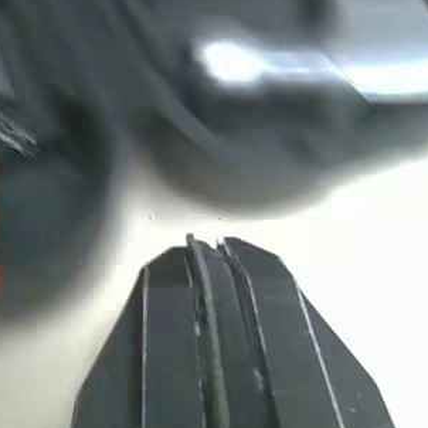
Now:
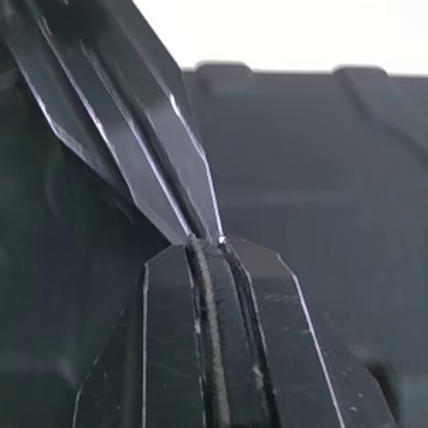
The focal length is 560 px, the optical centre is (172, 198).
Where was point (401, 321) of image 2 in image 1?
out of view
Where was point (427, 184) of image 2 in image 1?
out of view
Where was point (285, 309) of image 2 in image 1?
on the gripper
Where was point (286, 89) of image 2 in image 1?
out of view
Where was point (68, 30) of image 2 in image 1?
out of view
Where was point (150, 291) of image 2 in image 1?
on the gripper
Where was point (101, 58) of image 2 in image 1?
out of view
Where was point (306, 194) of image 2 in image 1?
out of view
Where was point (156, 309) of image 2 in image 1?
on the gripper
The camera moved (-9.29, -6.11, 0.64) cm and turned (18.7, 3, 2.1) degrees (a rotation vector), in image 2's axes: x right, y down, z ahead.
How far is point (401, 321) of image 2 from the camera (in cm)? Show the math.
Match in image 1: out of view, so can't triangulate
Depth by eye ~ 11.2 cm
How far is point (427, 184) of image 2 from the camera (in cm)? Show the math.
Match in image 1: out of view, so can't triangulate
Depth by eye ~ 14.7 cm
